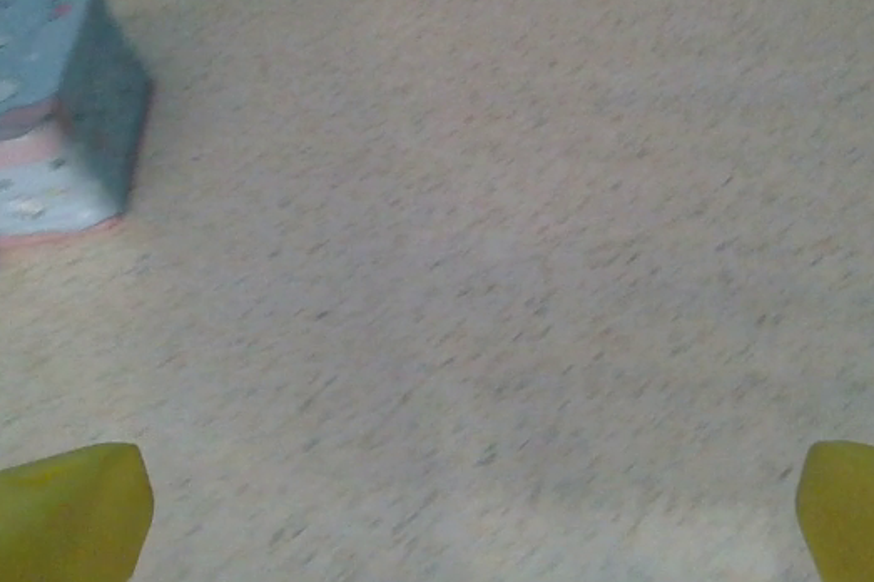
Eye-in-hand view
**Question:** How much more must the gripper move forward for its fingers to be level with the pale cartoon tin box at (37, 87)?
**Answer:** About 23.9 cm

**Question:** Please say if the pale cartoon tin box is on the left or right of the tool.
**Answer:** Left

